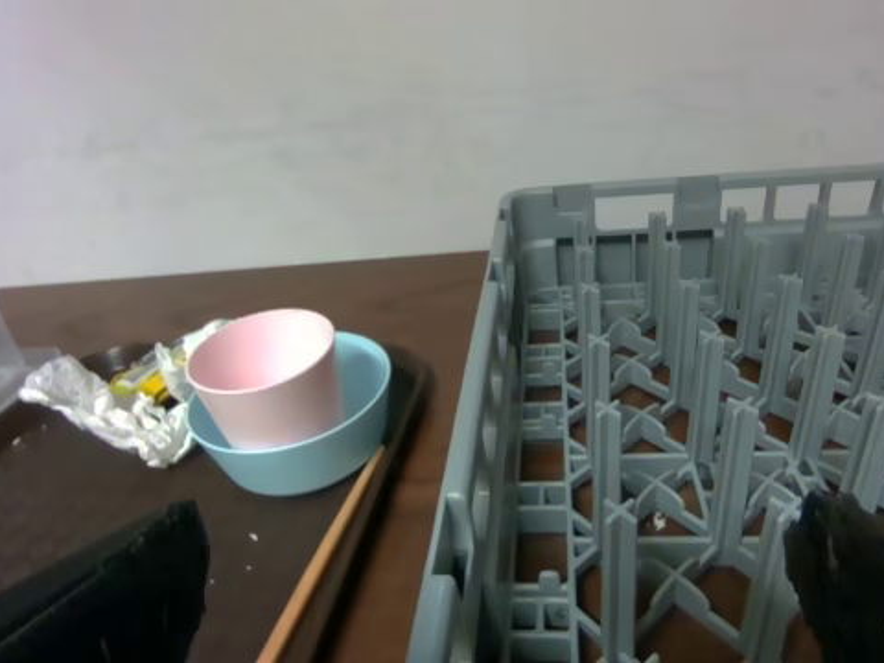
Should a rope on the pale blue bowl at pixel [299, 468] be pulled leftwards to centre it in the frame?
No.
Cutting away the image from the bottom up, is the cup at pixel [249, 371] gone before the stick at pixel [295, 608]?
No.
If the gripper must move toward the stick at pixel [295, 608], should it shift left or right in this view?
Left.
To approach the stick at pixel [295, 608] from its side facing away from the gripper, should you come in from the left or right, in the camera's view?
Left.
